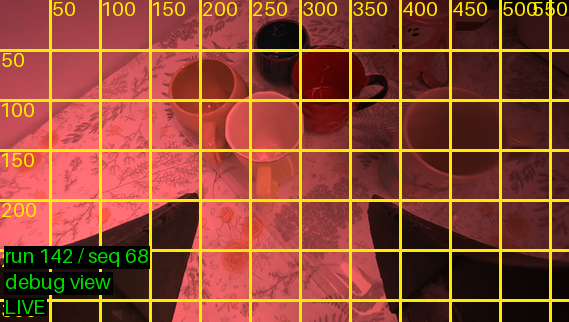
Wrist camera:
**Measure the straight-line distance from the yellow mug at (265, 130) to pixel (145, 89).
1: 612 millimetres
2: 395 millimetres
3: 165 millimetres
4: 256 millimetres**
4

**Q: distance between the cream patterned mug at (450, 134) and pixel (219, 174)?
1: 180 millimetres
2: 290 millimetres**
2

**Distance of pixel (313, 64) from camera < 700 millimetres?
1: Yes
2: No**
1

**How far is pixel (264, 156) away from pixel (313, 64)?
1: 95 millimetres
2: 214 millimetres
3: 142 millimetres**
3

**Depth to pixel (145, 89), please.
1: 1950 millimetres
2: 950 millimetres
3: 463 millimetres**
3

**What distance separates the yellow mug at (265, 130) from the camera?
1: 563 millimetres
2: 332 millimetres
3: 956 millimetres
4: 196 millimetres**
2

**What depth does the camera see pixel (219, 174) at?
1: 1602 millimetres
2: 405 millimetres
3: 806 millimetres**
2

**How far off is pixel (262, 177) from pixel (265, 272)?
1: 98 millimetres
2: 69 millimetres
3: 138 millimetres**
3

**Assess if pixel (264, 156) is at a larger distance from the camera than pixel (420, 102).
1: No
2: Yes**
2

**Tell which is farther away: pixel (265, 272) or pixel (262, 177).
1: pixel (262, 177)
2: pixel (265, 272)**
2

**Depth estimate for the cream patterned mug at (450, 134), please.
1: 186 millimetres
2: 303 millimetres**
2

